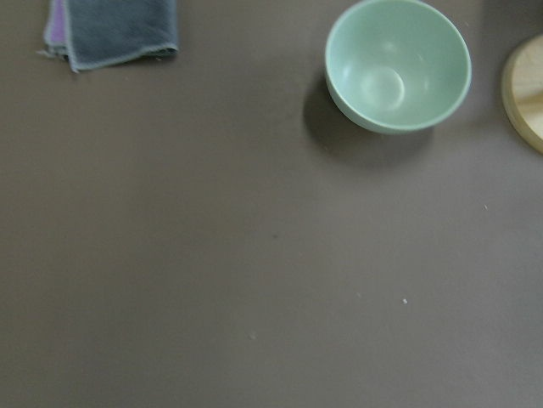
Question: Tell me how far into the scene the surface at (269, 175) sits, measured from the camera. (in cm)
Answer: Approx. 38.2 cm.

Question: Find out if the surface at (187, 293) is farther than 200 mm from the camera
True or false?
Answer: True.

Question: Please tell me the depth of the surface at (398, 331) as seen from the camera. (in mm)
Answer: Approx. 359 mm.

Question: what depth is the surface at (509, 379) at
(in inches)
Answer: Approx. 14.0 in.

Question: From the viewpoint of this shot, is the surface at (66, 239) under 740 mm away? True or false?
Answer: True.

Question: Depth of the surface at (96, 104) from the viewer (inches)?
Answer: Approx. 15.2 in.

